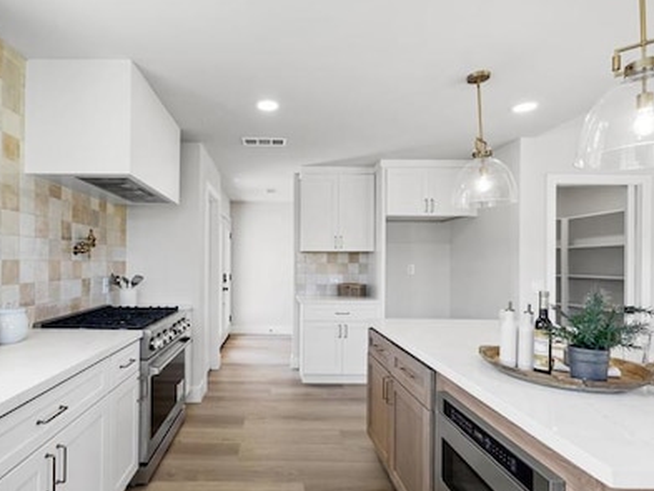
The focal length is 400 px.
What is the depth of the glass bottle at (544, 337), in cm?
147.7
